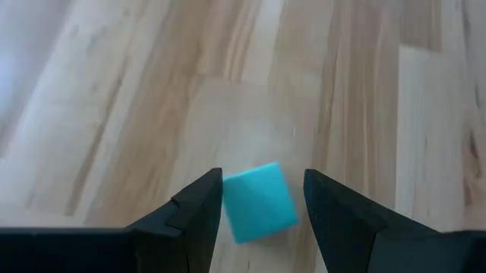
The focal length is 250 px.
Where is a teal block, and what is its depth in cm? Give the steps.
Location: (260, 203)
Opposite edges: (246, 170), (269, 235)
Apparent span = √((269 - 246)² + (235 - 170)²) = 69 px
True span ≈ 3.0 cm
Distance = focal length · true span / apparent span = 250 · 3.0 / 69 = 10.9 cm
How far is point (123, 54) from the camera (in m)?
0.15
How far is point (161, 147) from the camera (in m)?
0.14
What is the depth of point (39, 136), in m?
0.14
